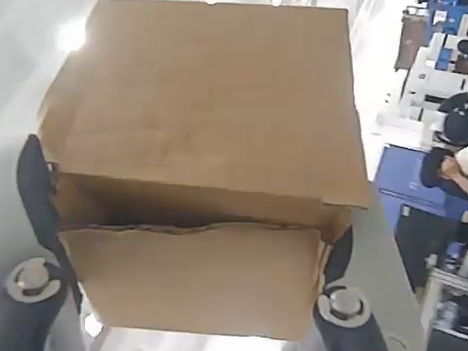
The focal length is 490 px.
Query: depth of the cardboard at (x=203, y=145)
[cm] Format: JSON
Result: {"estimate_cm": 11.0}
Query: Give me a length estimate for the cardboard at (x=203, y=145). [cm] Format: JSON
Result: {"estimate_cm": 10.2}
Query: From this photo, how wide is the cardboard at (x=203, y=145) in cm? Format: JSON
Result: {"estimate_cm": 7.0}
